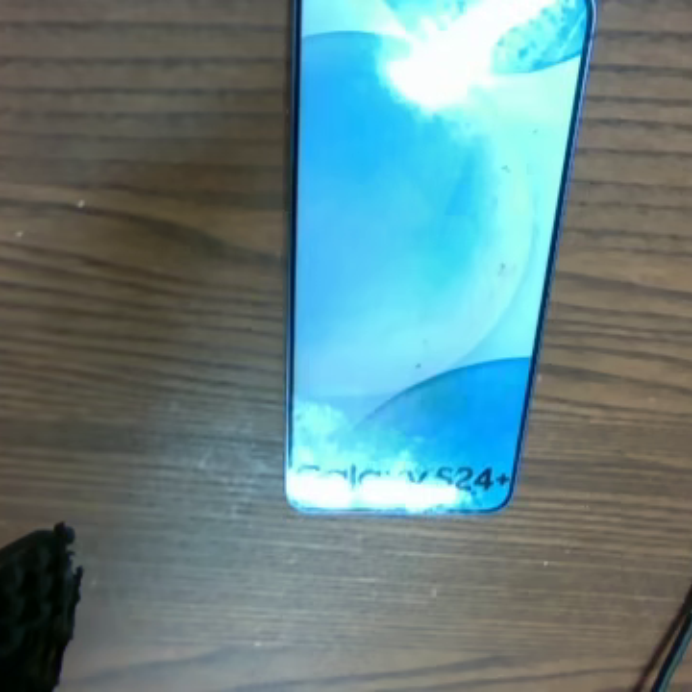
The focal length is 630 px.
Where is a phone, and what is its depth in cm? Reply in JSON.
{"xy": [437, 85], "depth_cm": 15.9}
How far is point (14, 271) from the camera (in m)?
0.176
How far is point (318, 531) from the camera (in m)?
0.218
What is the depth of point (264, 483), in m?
0.209
